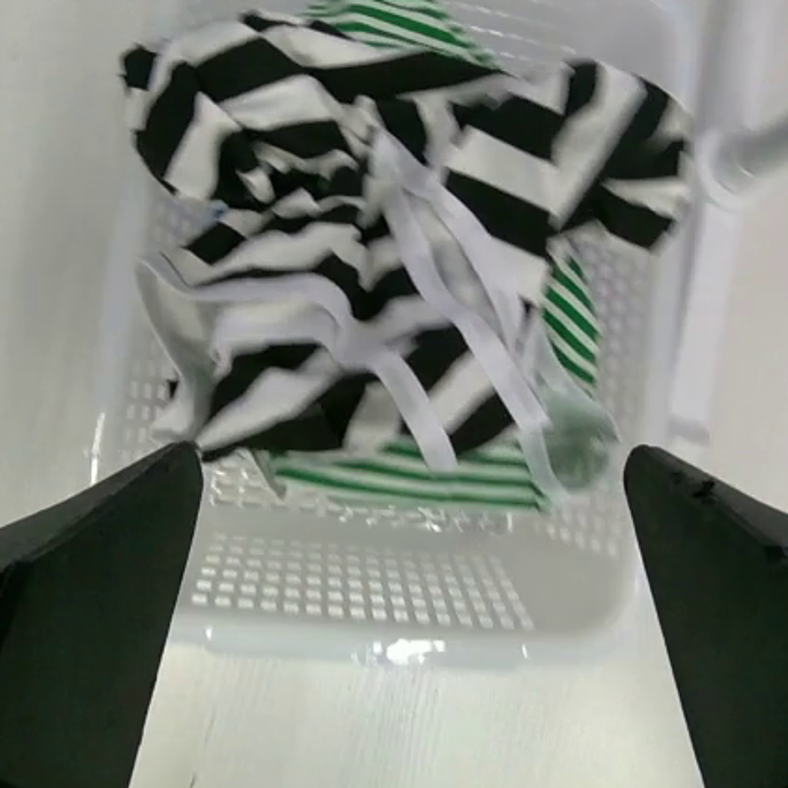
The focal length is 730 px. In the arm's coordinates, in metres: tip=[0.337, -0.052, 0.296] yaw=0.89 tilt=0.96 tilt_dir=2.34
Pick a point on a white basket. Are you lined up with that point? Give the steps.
White basket: pixel (316, 579)
Where the gripper would land if lowered vertically: (354, 442)
Offset right in the picture ~ -0.012 m
Offset up in the picture ~ -0.071 m
Picture right, in the arm's axes = (cos(yaw), sin(yaw)) = (cos(0.89), sin(0.89)) = (0.629, 0.777)
Picture up, in the arm's axes = (-sin(yaw), cos(yaw)) = (-0.777, 0.629)
Move = offset right * picture right + offset up * picture up = -0.012 * (0.629, 0.777) + (-0.071) * (-0.777, 0.629) = (0.048, -0.054) m
New position = tip + move = (0.337, -0.052) + (0.048, -0.054) = (0.385, -0.106) m
Distance to move = sqrt(0.048**2 + (-0.054)**2) = 0.072 m
Lined up (within 0.02 m)? 0.072 >= 0.02, so no
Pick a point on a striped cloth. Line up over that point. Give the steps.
Striped cloth: pixel (381, 6)
Where the gripper would land if lowered vertically: (354, 442)
Offset right in the picture ~ 0.010 m
Offset up in the picture ~ 0.209 m
Picture right, in the arm's axes = (cos(yaw), sin(yaw)) = (cos(0.89), sin(0.89)) = (0.629, 0.777)
Picture up, in the arm's axes = (-sin(yaw), cos(yaw)) = (-0.777, 0.629)
Move = offset right * picture right + offset up * picture up = 0.010 * (0.629, 0.777) + 0.209 * (-0.777, 0.629) = (-0.156, 0.139) m
New position = tip + move = (0.337, -0.052) + (-0.156, 0.139) = (0.181, 0.087) m
Distance to move = sqrt((-0.156)**2 + 0.139**2) = 0.209 m
Lined up to begin with (within 0.02 m)? 0.209 >= 0.02, so no
